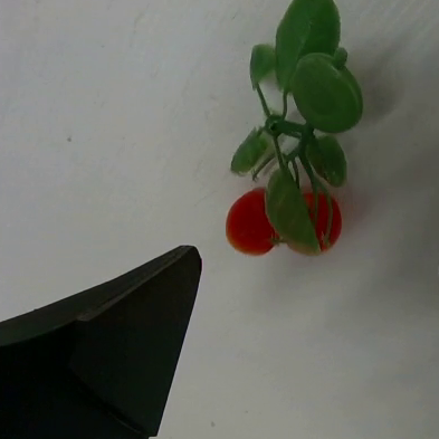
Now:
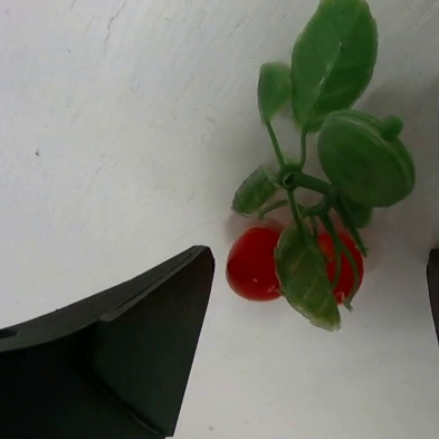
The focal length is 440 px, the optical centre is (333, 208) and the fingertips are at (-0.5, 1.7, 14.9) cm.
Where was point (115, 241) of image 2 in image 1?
[130, 220]
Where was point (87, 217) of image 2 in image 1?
[107, 197]
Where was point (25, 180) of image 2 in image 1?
[56, 166]
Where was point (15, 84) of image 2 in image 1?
[57, 78]
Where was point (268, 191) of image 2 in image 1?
[260, 149]
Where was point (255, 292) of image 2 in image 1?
[251, 246]
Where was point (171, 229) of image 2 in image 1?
[179, 203]
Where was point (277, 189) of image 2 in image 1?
[267, 143]
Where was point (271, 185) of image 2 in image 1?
[262, 142]
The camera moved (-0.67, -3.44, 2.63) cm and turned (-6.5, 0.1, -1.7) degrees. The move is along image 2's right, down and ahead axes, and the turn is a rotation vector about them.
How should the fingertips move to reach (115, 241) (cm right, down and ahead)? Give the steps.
In image 1: (130, 220)
Lens distortion: small
Corrected for the turn = (130, 220) rotated by (6.5, -0.1, 1.7) degrees = (129, 164)
Shift in y = 164 - 241 = -77 px
Pixels from centre = 164 - 208 = -44 px
Depth = (focal length × move down - pixels from centre × move ahead) / shift = (440 × (-3.44) - (-44) × 2.63) / (-77) = (-1513.6 - (-115.72)) / (-77) = -1397.88 / (-77) = 18.2 cm
Right of the camera = (x - centre x) × depth / focal length = (115 - 333) × 18.2 / 440 = -9.0 cm
Down from the camera = (y - centre y) × depth / focal length = (241 - 208) × 18.2 / 440 = 1.4 cm
From the fingertips = (right, down, depth) - fingertips = (-9.0, 1.4, 18.2) - (-0.5, 1.7, 14.9) = (-8.5, -0.3, 3.3) cm
Between the fingers? no
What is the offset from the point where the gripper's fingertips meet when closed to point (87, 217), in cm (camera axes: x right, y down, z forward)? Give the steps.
In image 1: (107, 197)
Lens distortion: small
Corrected for the turn = (107, 197) rotated by (6.5, -0.1, 1.7) degrees = (105, 140)
Shift in y = 140 - 217 = -77 px
Pixels from centre = 140 - 208 = -68 px
Depth = (focal length × move down - pixels from centre × move ahead) / shift = (440 × (-3.44) - (-68) × 2.63) / (-77) = (-1513.6 - (-178.84)) / (-77) = -1334.76 / (-77) = 17.3 cm
Right of the camera = (x - centre x) × depth / focal length = (87 - 333) × 17.3 / 440 = -9.7 cm
Down from the camera = (y - centre y) × depth / focal length = (217 - 208) × 17.3 / 440 = 0.4 cm
From the fingertips = (right, down, depth) - fingertips = (-9.7, 0.4, 17.3) - (-0.5, 1.7, 14.9) = (-9.2, -1.3, 2.4) cm
Between the fingers? no
